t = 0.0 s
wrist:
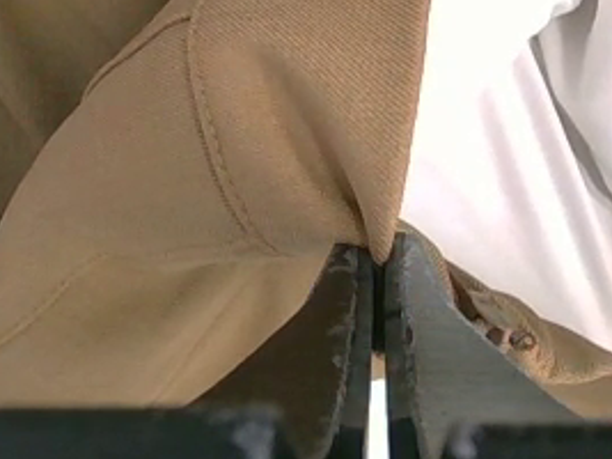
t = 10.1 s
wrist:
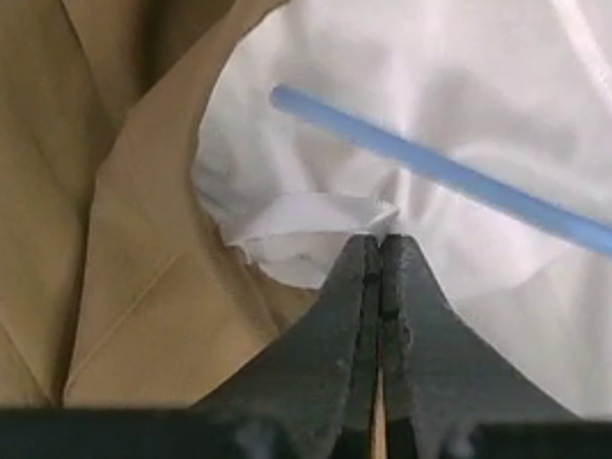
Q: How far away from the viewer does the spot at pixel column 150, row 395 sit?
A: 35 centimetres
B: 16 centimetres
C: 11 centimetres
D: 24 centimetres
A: D
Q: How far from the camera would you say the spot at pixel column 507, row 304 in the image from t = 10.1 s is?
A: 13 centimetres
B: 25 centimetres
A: B
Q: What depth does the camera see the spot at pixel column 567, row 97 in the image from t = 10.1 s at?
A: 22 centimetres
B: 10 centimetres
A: A
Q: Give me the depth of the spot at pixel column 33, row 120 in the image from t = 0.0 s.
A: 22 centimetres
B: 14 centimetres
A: A
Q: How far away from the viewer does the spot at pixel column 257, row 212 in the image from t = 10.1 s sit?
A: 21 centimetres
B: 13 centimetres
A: A
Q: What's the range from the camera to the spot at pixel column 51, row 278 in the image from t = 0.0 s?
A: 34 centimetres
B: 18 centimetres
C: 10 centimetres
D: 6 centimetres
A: B
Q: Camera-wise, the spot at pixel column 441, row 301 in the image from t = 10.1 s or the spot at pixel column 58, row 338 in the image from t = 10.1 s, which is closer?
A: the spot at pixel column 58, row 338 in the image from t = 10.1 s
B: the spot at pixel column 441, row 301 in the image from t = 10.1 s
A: B
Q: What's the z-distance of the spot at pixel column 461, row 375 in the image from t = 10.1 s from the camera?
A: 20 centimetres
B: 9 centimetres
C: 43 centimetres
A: B
